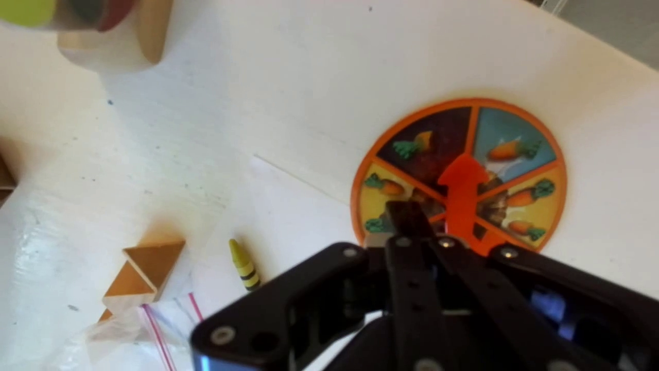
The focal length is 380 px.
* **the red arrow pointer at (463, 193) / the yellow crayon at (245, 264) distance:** 10 cm
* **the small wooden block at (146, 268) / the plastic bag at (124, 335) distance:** 3 cm
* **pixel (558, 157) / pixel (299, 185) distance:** 11 cm
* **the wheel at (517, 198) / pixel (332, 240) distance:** 9 cm
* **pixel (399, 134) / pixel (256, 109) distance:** 6 cm
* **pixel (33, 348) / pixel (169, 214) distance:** 13 cm
